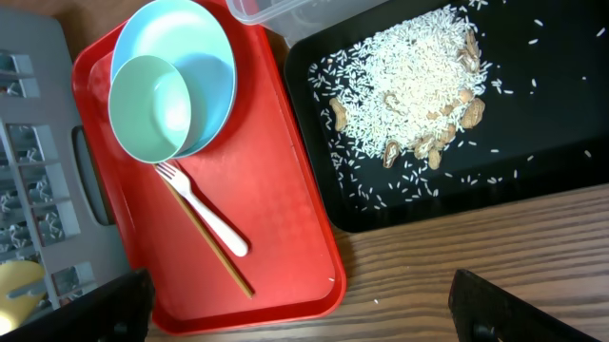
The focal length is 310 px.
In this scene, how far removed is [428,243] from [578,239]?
120 millimetres

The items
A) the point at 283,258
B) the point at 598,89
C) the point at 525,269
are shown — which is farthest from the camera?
the point at 283,258

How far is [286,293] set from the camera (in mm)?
364

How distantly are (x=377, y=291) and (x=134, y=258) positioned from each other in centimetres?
33.6

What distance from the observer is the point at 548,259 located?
0.889 feet

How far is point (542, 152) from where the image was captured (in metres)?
0.26

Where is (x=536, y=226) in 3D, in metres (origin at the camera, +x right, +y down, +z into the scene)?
(0.208, 0.050, 0.271)

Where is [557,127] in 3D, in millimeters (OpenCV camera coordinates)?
(215, -36, 256)

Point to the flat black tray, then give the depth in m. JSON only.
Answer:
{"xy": [571, 142], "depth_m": 0.254}

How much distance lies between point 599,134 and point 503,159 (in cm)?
6.9

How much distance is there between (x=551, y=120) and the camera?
0.26 meters

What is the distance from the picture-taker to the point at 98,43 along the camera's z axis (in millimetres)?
403

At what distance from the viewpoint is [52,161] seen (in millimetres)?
394

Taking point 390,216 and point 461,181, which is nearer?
point 461,181

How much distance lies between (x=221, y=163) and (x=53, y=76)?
0.27 metres

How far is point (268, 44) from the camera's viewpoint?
1.061 ft

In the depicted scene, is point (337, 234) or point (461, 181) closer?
point (461, 181)

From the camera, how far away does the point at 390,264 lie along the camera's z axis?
1.051 ft
